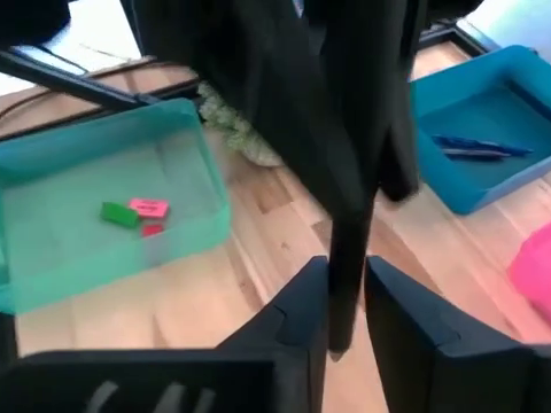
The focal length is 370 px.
farther one between the surface at [388, 48] and the surface at [513, 255]	the surface at [513, 255]
nearer to lens (the surface at [507, 380] / the surface at [6, 291])	the surface at [507, 380]
the surface at [6, 291] / the surface at [526, 25] distance	285 centimetres
measured depth of the surface at [525, 201]	44 centimetres
camera depth of the surface at [317, 363]	7 centimetres
viewer distance to the surface at [526, 25]	218 centimetres
